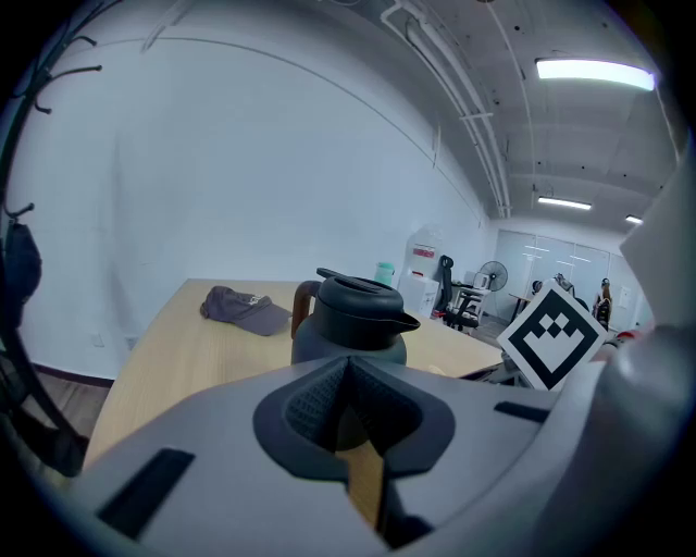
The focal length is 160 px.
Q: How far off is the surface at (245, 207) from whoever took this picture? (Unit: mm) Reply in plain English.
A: The surface at (245, 207) sits 724 mm from the camera.
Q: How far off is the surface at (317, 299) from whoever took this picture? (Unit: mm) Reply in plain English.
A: The surface at (317, 299) sits 170 mm from the camera.
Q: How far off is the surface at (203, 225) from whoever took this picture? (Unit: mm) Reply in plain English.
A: The surface at (203, 225) sits 631 mm from the camera.
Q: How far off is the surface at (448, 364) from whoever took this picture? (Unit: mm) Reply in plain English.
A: The surface at (448, 364) sits 377 mm from the camera.
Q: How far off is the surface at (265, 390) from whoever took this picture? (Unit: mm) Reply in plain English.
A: The surface at (265, 390) sits 63 mm from the camera.
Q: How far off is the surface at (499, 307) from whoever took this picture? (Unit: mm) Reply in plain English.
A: The surface at (499, 307) sits 3481 mm from the camera.
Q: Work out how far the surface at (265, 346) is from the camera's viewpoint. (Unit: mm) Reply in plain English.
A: The photo places the surface at (265, 346) at a depth of 359 mm.
